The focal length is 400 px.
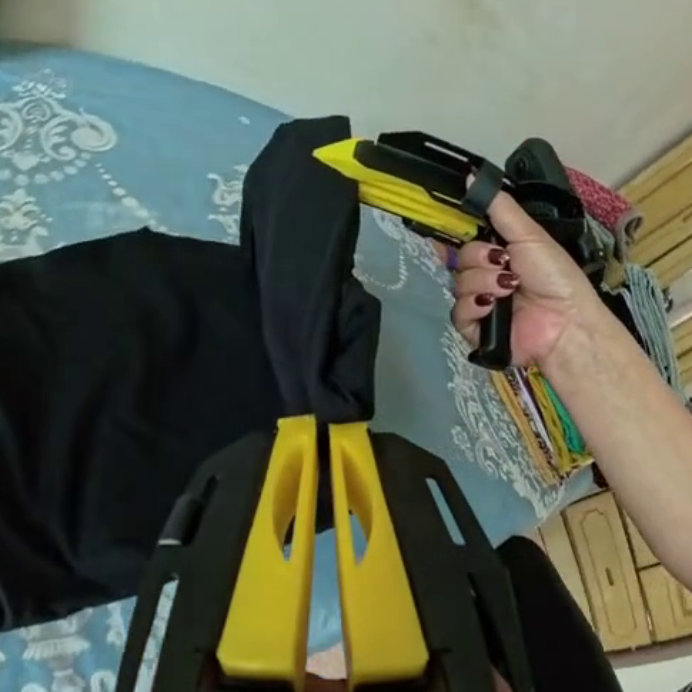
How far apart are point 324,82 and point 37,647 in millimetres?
1525

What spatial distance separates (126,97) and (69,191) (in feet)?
1.359

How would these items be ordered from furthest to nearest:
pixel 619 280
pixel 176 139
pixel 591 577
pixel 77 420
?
pixel 591 577
pixel 619 280
pixel 176 139
pixel 77 420

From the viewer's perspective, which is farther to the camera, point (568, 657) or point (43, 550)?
point (568, 657)

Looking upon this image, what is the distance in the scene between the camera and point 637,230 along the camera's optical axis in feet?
5.393

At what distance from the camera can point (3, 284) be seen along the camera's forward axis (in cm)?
38.2

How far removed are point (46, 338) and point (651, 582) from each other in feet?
9.577

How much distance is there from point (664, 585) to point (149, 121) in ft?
10.068

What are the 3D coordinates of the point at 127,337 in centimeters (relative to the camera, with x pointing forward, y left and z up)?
(46.7, 27.5, 2.1)

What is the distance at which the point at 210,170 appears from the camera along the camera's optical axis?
2.642 ft

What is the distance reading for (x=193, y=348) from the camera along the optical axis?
517 mm

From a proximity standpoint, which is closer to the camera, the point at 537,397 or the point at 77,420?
the point at 77,420

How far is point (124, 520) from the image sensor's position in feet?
1.122

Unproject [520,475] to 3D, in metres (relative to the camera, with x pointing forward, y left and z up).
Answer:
(0.883, -0.427, -0.296)

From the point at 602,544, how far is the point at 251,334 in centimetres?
261.4

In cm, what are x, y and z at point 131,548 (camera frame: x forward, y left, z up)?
(32.7, 21.6, -19.4)

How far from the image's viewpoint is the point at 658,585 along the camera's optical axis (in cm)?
166.9

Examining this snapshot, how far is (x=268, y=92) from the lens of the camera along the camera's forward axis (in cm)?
117.3

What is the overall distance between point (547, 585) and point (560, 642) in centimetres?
12.2

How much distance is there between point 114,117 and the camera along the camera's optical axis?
71.8cm

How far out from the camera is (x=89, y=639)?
0.798 ft

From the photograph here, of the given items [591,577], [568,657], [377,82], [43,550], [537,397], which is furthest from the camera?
[591,577]

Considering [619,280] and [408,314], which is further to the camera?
[619,280]
